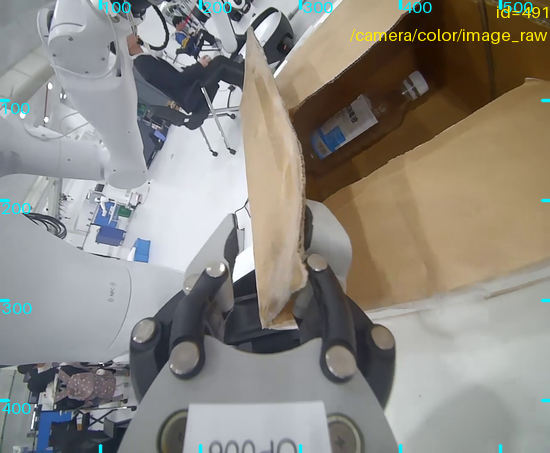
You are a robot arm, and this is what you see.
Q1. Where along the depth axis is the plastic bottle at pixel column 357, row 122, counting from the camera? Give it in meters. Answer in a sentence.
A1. From the lens, the plastic bottle at pixel column 357, row 122 is about 0.27 metres away.

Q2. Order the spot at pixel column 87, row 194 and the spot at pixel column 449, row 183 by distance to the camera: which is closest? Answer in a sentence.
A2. For the spot at pixel column 87, row 194 versus the spot at pixel column 449, row 183, closer to the camera is the spot at pixel column 449, row 183.

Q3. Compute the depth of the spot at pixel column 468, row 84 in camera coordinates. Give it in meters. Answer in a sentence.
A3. The distance from the camera to the spot at pixel column 468, row 84 is 0.21 metres.

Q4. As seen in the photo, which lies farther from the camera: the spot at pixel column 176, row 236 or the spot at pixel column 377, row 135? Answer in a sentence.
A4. Of the pair the spot at pixel column 176, row 236 and the spot at pixel column 377, row 135, the one farther out is the spot at pixel column 176, row 236.

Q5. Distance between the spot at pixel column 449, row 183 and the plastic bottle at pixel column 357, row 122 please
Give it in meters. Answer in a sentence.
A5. From the spot at pixel column 449, row 183 to the plastic bottle at pixel column 357, row 122 it is 0.19 metres.

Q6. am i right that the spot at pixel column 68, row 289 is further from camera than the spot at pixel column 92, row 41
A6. Yes

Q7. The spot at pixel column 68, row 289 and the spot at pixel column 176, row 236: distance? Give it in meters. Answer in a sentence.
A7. The 3D distance between the spot at pixel column 68, row 289 and the spot at pixel column 176, row 236 comes to 2.36 metres.

